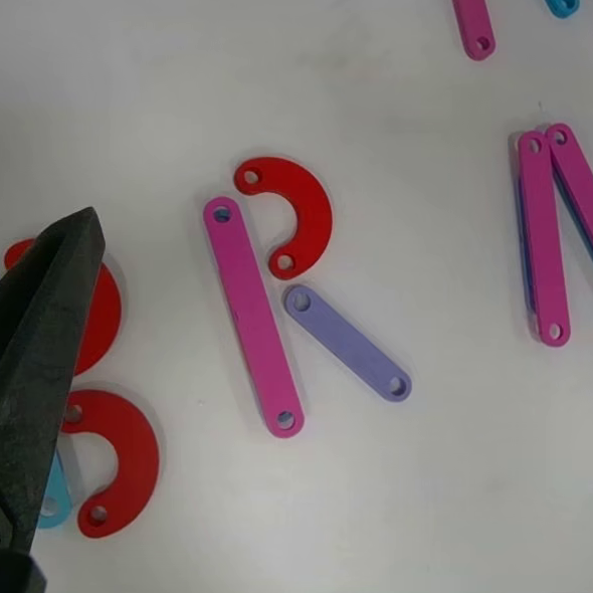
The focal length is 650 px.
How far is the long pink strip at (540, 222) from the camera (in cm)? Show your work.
Actual size ≈ 13.1 cm
Edge pixels: (530, 132), (554, 346)
Size in the image = sqrt((554 - 530)^2 + (346 - 132)^2) = 215 px
Distance from the camera = focal length * actual size / size in the image = 650 * 13.1 / 215 = 39.6 cm
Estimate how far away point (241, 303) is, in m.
0.34
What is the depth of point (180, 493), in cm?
33.1
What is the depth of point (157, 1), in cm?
36.3
